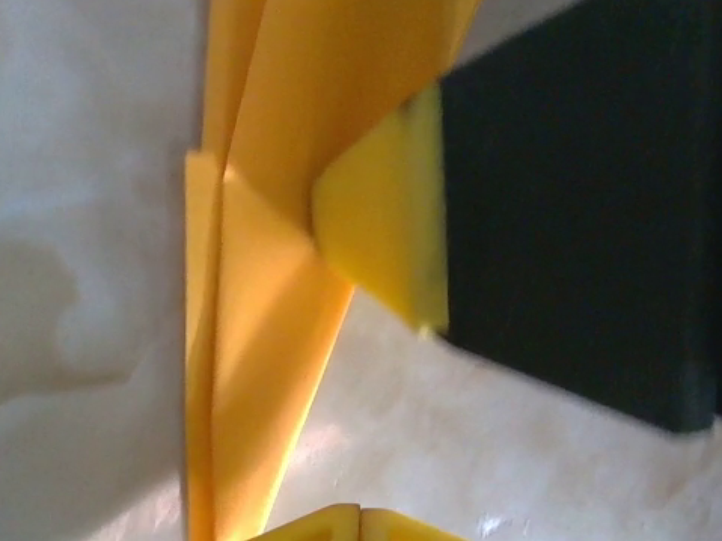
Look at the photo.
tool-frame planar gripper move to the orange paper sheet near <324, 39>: 0.7 cm left and 7.1 cm up
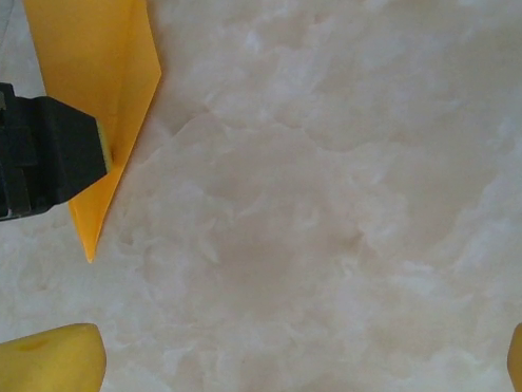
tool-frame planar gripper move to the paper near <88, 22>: 14.9 cm left and 5.2 cm up
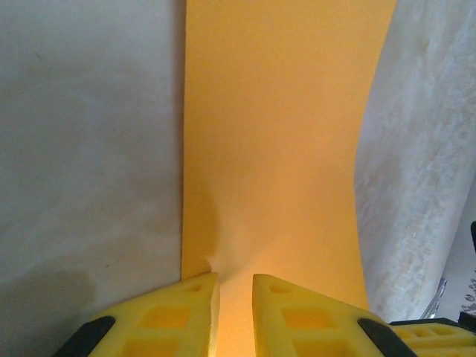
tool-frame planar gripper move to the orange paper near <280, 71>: 1.3 cm right and 6.3 cm up
